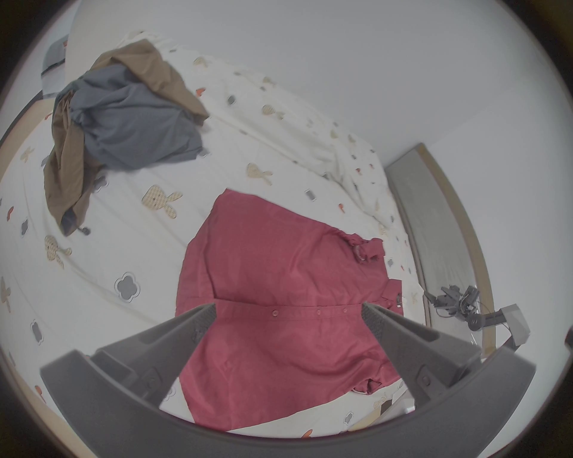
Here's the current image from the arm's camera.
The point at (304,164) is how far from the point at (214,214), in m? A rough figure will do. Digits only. 0.39
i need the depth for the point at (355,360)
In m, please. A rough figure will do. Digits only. 0.30
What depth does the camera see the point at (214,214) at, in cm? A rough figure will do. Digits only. 28
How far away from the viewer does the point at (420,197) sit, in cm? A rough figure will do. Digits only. 86
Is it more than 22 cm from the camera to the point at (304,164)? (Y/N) Y
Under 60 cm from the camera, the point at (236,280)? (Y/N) Y
